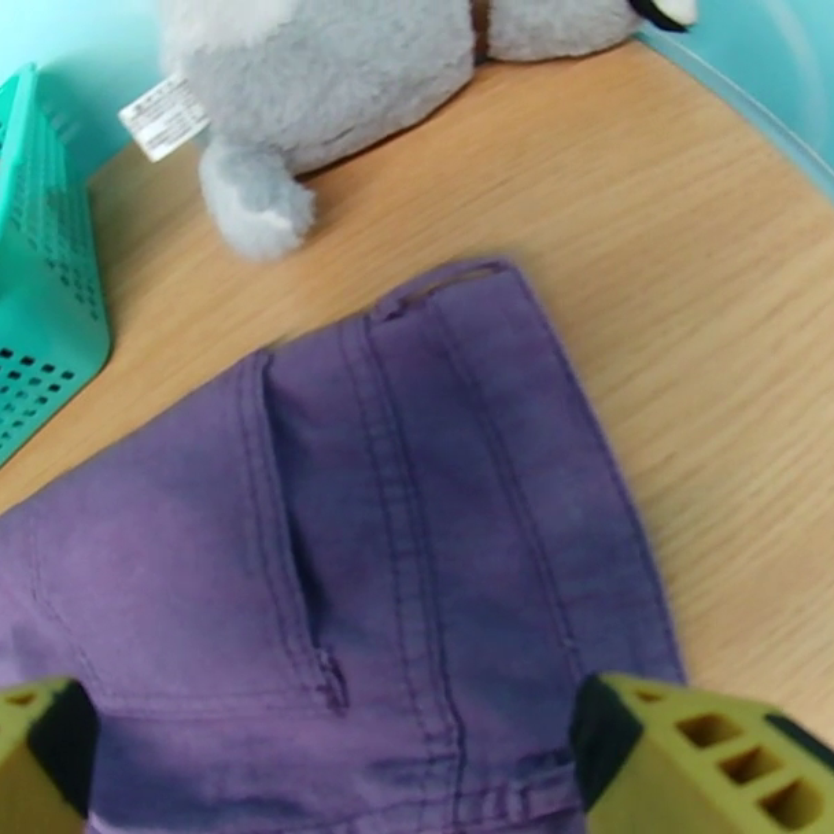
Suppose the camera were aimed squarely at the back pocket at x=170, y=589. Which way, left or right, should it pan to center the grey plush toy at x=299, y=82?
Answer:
right
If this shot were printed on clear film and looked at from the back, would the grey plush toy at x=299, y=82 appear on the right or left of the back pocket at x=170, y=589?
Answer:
left
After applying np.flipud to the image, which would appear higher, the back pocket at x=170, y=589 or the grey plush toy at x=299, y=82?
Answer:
the back pocket
